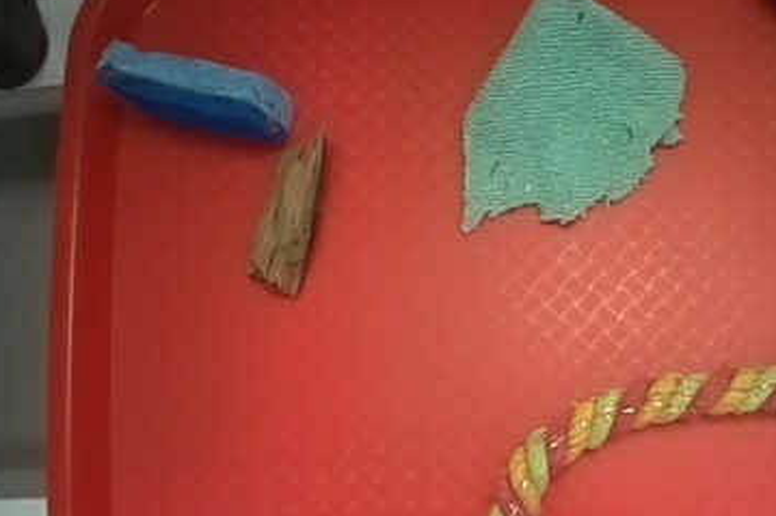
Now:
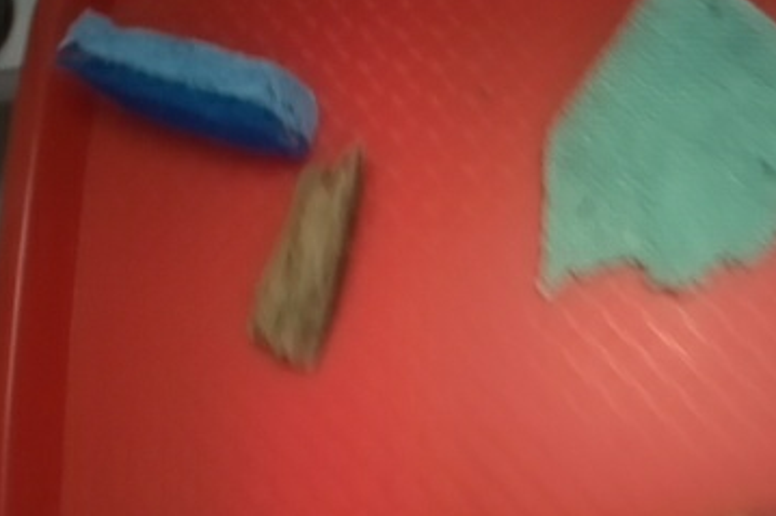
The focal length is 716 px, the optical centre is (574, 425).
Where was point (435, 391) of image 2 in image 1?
[389, 308]
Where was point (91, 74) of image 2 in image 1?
[122, 86]
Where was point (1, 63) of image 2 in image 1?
[39, 83]
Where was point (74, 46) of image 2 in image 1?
[108, 66]
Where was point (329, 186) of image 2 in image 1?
[304, 161]
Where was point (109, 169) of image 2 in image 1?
[136, 158]
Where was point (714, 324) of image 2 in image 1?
[595, 248]
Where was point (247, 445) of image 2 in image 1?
[250, 356]
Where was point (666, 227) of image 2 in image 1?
[555, 177]
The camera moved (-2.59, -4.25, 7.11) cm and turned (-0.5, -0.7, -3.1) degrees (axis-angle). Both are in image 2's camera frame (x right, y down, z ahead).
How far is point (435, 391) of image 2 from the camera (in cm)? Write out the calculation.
Match in image 1: (389, 308)
Lens distortion: small
Without the rotation = (389, 308) rotated by (0.5, 0.7, 3.1) degrees = (405, 292)
Parallax in y = 292 - 391 = -99 px
Pixels from centre = 292 - 425 = -133 px
Depth = (focal length × move down - pixels from centre × move ahead) / parallax = (716 × (-4.25) - (-133) × 7.11) / (-99) = (-3043 - (-945.63)) / (-99) = -2097.37 / (-99) = 21.2 cm
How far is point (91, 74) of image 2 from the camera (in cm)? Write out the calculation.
Match in image 1: (122, 86)
Lens distortion: too large to triangulate
Estimated depth ≈ 19.6 cm
